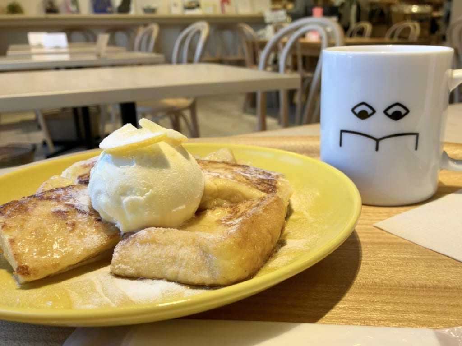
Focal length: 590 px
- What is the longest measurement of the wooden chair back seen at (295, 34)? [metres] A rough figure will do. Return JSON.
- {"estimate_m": 0.4}
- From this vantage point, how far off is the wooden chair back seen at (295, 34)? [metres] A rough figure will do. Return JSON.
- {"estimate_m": 2.1}
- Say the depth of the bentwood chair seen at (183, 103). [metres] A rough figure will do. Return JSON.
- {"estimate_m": 2.6}
